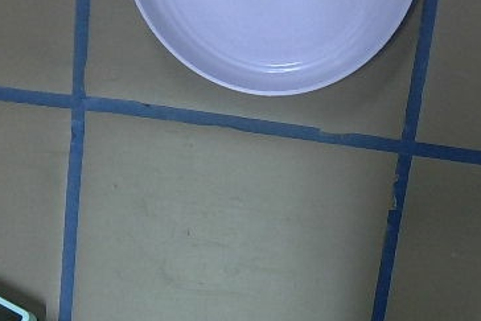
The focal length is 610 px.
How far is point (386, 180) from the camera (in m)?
0.451
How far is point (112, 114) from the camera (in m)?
0.448
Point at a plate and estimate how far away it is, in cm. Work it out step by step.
Pixel: (266, 11)
Opposite edges: (142, 13), (405, 13)
Size in the image = 405 − 142 = 263 px
Real size ≈ 17.4 cm
Distance = focal length × real size / size in the image = 610 × 17.4 / 263 = 40.4 cm
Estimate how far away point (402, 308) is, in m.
0.469
